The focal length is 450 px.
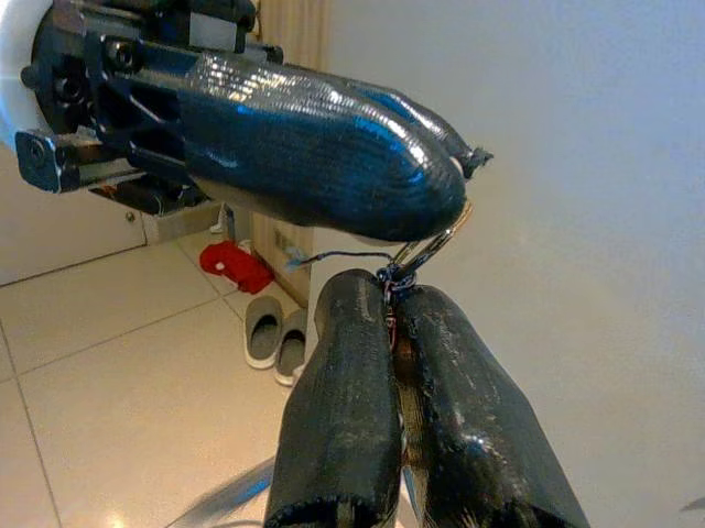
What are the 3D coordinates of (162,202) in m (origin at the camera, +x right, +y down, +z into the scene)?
(-0.053, -0.016, 0.123)

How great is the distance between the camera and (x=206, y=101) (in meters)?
0.078

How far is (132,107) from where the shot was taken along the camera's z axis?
3.70 inches

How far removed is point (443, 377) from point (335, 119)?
0.043 meters

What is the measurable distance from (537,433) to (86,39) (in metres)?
0.115

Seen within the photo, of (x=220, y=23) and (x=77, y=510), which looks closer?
(x=220, y=23)

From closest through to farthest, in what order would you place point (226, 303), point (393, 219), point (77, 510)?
point (393, 219), point (77, 510), point (226, 303)

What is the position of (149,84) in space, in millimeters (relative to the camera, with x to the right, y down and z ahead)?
(-41, -35, 89)

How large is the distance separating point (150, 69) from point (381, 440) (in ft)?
0.278

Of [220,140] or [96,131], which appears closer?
[220,140]

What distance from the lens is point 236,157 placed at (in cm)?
7.9

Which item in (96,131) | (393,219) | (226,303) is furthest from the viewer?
(226,303)

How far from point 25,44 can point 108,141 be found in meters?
0.034

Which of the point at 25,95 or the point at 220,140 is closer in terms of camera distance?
the point at 220,140

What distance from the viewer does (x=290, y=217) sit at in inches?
3.20

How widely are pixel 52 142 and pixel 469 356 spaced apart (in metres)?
0.095

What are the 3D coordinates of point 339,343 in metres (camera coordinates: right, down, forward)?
(-0.002, 0.013, 0.069)

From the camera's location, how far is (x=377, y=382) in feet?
0.206

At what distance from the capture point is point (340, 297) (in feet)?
0.279

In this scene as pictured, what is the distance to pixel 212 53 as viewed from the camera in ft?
0.267

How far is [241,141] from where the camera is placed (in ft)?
0.252

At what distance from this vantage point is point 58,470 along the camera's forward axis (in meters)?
0.903

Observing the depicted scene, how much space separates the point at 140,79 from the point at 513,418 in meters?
0.093
